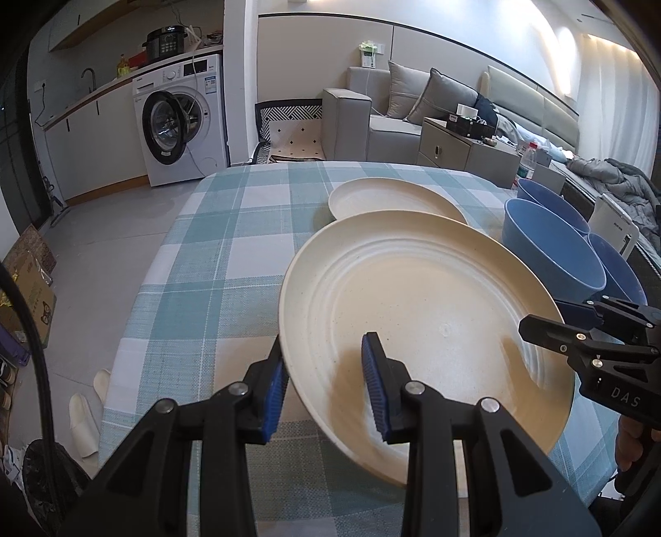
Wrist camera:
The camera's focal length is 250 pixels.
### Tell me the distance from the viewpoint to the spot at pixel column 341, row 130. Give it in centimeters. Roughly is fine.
Somewhere near 119 centimeters.

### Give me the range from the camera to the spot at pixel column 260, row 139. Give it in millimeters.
That's 1803 millimeters.

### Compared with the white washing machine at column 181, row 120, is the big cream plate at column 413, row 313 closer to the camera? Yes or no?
yes

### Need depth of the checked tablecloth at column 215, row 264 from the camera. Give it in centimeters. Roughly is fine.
About 27 centimeters.

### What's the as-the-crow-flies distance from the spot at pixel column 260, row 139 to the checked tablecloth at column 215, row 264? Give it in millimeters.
It comes to 1926 millimeters.

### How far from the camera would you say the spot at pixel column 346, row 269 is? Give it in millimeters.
Looks like 168 millimeters.

